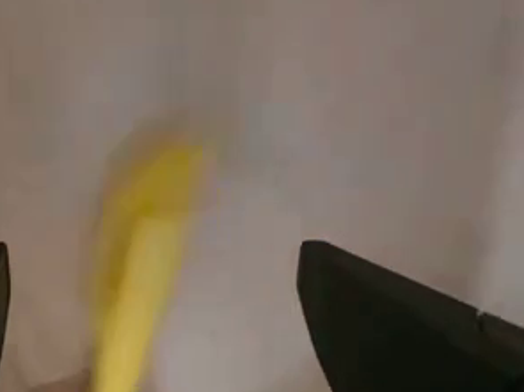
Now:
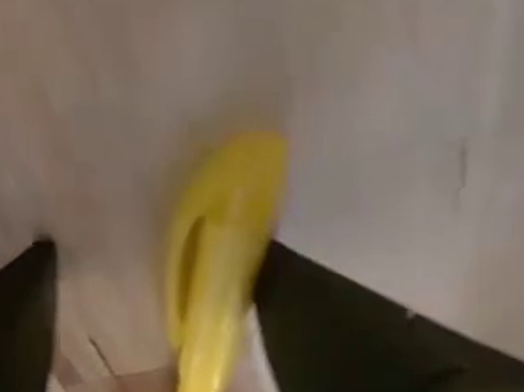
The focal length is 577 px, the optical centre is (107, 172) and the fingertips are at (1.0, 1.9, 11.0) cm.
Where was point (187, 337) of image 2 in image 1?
[110, 336]
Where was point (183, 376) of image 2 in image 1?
[99, 380]
